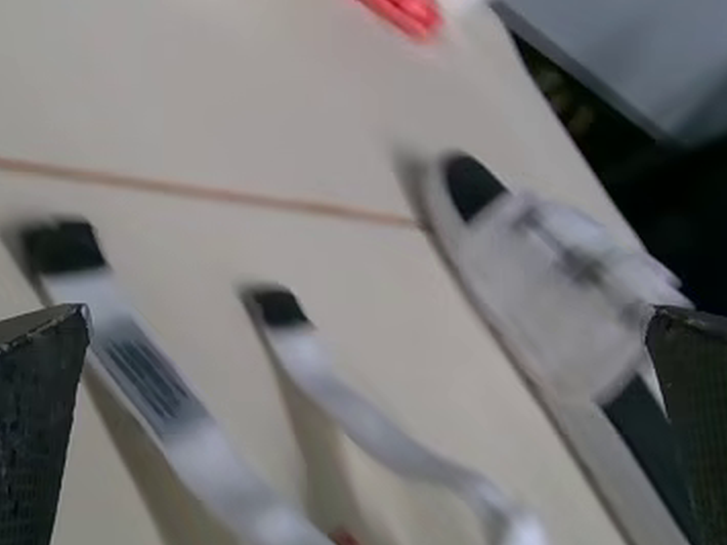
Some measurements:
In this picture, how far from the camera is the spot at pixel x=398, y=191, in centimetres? 39.9 centimetres
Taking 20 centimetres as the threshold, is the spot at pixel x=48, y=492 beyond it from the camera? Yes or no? No
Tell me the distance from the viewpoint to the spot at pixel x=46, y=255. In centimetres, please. 19.2 centimetres
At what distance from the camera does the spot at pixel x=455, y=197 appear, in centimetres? 42.7 centimetres
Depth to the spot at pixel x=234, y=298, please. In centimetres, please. 24.7 centimetres
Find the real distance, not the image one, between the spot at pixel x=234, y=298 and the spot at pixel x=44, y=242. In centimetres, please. 6.7 centimetres
